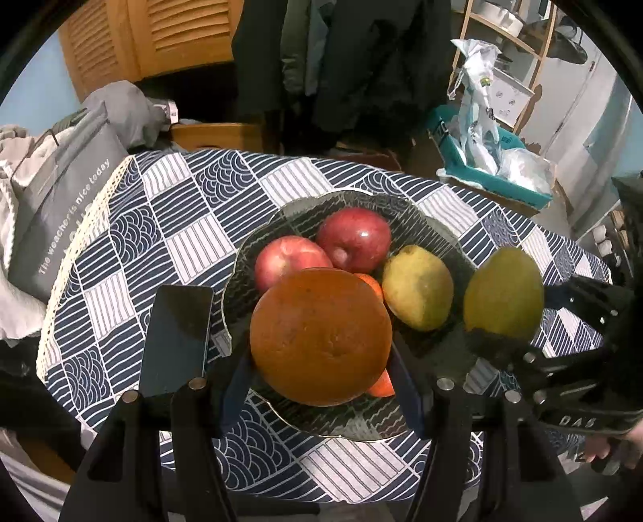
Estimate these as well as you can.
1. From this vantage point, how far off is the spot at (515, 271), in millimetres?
I'd estimate 117 millimetres.
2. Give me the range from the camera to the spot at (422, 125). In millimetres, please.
Looks like 496 millimetres.
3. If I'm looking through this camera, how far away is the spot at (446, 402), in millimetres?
62 millimetres from the camera.
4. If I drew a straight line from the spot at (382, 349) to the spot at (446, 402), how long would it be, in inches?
They're about 1.4 inches apart.
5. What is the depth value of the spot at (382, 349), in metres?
I'd estimate 0.092 metres.
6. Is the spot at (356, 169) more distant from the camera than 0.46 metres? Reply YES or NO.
NO.
